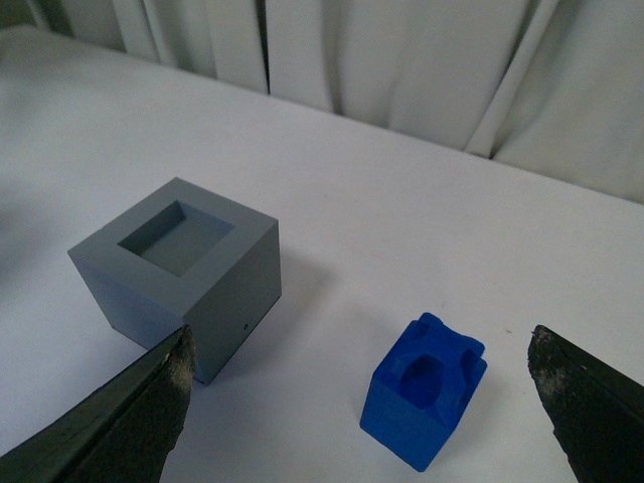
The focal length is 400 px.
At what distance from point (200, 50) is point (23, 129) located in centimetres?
27.5

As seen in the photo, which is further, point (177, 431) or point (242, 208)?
point (242, 208)

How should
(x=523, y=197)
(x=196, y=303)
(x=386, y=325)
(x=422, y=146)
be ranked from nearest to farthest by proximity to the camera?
(x=196, y=303), (x=386, y=325), (x=523, y=197), (x=422, y=146)

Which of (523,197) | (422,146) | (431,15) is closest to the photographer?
(431,15)

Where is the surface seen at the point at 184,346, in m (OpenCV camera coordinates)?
(-0.032, 0.023, 0.091)

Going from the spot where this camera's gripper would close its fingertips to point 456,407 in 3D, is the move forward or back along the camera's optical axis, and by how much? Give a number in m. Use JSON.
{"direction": "forward", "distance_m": 0.086}

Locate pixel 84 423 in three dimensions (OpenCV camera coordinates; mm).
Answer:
(-39, 29, 66)

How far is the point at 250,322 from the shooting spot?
0.943 ft

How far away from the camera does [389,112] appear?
513 millimetres

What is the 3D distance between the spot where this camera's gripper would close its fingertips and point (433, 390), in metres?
0.116

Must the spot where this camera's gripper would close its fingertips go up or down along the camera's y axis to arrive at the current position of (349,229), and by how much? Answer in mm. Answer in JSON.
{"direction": "up", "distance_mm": 38}

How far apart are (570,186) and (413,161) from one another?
0.180 metres

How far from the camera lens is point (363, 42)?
1.528ft

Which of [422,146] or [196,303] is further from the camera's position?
[422,146]

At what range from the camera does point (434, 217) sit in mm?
404

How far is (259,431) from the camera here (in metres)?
0.246

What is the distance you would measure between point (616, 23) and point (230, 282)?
1.225 ft

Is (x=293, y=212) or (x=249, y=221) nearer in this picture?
(x=249, y=221)

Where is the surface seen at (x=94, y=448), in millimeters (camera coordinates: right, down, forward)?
(-36, 32, 62)

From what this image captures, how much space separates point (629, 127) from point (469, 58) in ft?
0.549

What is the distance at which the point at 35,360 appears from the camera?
26.9 cm

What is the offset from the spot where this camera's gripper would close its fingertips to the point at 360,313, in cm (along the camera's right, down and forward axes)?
(2.2, 3.0, 21.5)

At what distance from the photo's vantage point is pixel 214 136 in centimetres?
50.3

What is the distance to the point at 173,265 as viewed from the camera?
24.7 centimetres

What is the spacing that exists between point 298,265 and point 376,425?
15.6 centimetres

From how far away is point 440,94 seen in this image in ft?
1.481

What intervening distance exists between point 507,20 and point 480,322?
0.273 metres
